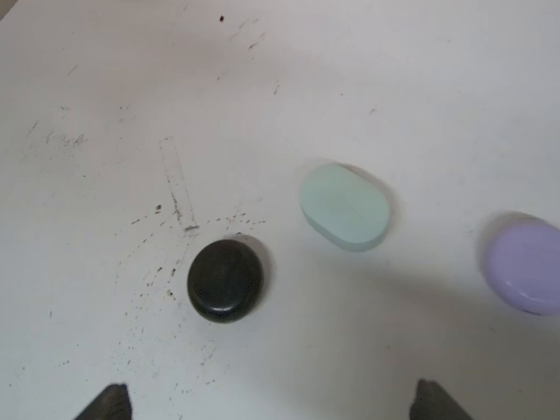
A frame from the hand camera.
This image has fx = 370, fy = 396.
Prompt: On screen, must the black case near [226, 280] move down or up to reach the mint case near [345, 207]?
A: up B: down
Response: A

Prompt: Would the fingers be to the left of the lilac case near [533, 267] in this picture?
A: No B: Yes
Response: B

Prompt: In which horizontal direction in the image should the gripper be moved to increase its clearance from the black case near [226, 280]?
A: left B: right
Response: B

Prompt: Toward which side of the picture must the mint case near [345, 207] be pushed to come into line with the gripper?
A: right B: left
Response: B

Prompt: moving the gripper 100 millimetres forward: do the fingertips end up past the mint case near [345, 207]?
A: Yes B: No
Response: B

